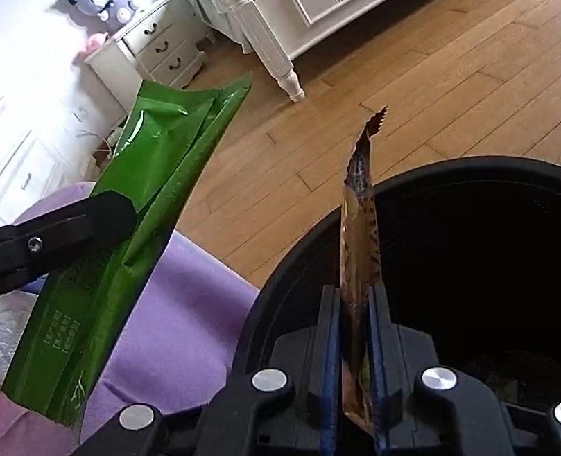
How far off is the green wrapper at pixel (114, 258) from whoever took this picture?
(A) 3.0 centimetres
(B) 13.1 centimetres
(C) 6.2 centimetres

B

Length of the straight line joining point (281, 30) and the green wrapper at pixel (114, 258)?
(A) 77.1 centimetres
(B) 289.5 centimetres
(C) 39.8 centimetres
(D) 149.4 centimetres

D

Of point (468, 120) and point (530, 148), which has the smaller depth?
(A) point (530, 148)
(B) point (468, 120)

A

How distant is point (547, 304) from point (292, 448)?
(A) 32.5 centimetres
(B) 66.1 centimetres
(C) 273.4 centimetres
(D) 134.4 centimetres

A

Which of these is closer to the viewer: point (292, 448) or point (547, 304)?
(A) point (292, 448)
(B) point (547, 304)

A

